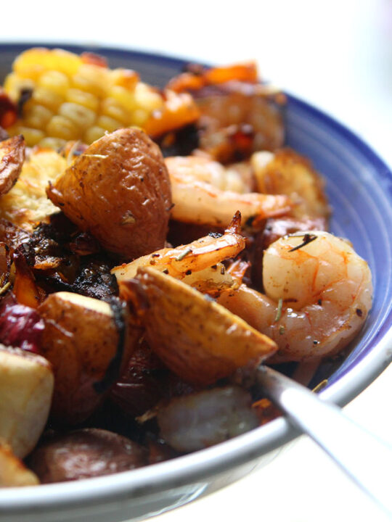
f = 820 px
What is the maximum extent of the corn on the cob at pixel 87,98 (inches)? Around 2.9 in.
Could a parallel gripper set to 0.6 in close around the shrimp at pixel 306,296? No.
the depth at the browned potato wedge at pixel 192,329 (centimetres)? Around 19.7 cm.
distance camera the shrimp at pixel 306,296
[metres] Around 0.228 m.
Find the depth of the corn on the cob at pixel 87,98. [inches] Around 12.3 in.
